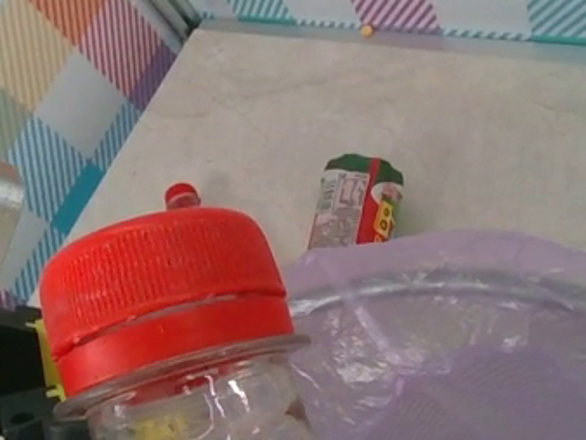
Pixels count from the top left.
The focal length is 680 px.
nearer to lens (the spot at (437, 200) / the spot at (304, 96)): the spot at (437, 200)
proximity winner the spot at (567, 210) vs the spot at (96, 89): the spot at (567, 210)
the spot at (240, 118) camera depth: 695mm
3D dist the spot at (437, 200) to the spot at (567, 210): 99mm
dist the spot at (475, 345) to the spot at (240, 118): 518mm
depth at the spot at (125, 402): 76mm
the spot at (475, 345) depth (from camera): 207mm
